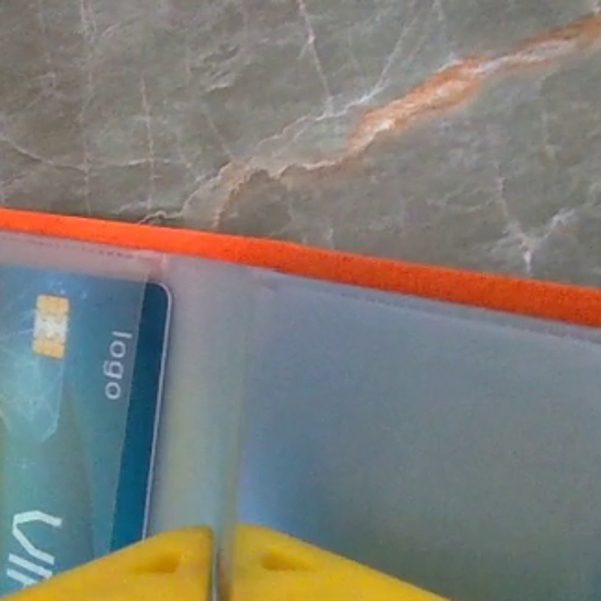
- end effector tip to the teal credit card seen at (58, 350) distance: 5.4 cm
